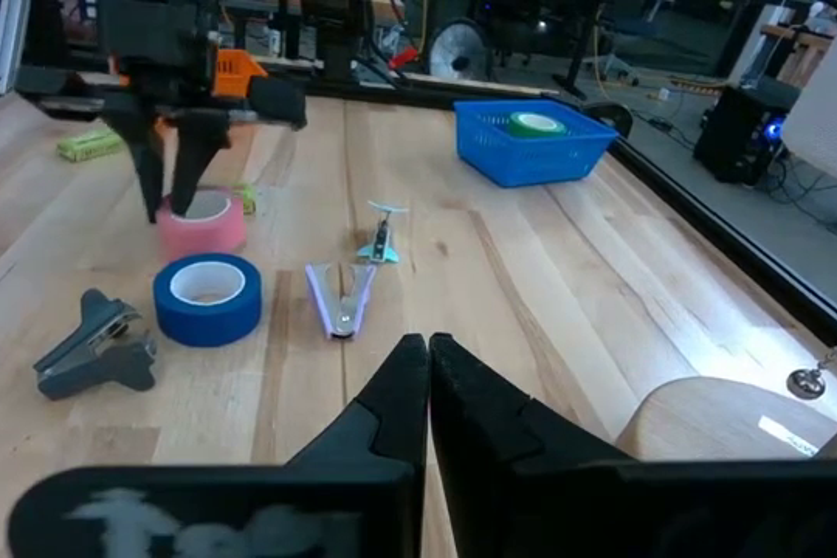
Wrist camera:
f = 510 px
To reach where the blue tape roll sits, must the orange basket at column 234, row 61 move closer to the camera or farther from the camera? closer
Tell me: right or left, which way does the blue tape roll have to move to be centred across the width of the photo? right
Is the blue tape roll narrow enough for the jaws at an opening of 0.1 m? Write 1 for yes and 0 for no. 1
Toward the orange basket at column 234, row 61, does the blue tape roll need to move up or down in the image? up
